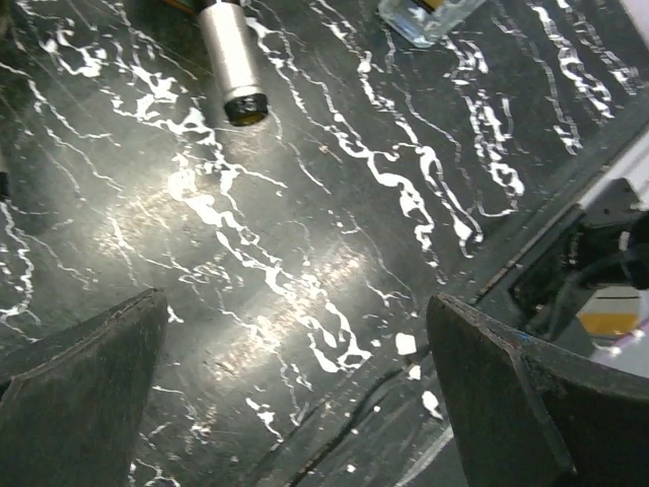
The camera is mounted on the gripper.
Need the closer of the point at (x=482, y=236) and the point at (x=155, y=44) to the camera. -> the point at (x=155, y=44)
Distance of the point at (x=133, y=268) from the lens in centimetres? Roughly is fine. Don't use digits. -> thirty-two centimetres
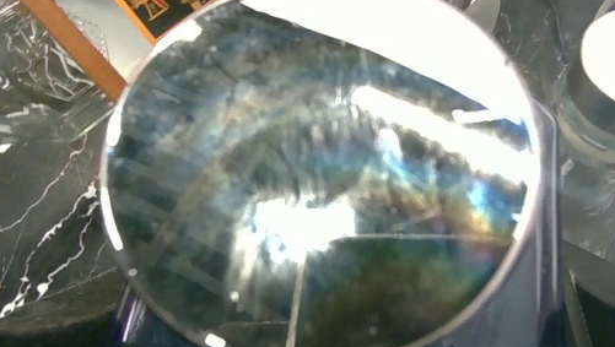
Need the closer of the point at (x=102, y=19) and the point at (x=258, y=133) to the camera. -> the point at (x=258, y=133)
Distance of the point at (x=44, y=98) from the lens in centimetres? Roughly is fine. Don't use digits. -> twenty-four centimetres
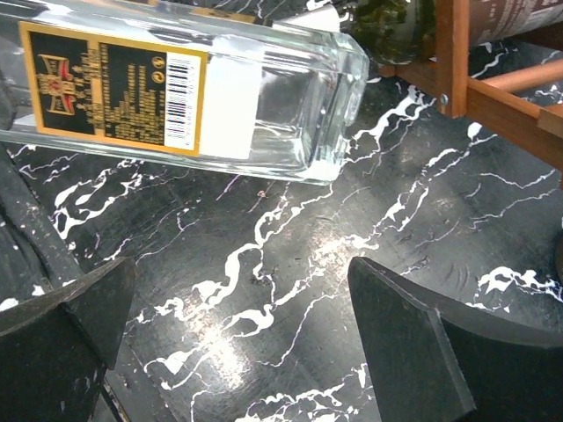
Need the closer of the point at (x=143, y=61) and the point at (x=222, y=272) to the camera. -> the point at (x=143, y=61)
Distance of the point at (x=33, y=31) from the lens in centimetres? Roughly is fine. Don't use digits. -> fourteen centimetres
